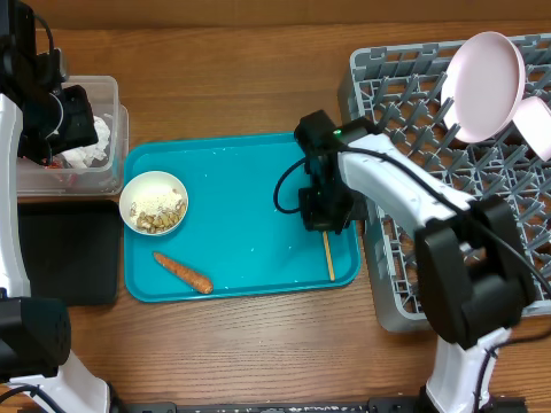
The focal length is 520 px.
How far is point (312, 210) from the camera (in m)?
0.82
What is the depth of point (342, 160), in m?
0.64
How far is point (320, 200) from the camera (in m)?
0.79
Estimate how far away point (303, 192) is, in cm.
83.4
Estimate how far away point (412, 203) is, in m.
0.53
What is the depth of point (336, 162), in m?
0.65
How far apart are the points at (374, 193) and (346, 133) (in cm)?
9.5
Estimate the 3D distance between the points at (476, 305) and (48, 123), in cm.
48.7
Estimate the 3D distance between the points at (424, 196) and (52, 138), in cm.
42.3
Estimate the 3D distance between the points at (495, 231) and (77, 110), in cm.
47.8
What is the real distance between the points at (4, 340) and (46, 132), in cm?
26.1
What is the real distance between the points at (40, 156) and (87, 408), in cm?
31.5
